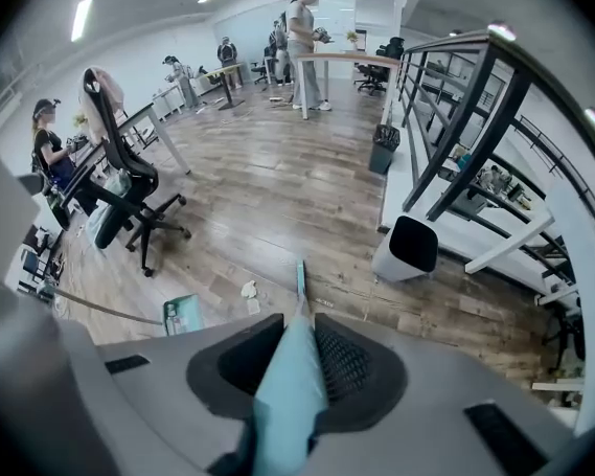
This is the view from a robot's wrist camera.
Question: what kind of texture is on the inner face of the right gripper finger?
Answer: A fine grid of small bumps

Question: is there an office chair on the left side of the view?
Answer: Yes, a black one

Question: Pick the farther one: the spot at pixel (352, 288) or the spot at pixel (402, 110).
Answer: spot at pixel (402, 110)

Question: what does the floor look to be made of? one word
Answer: Wood

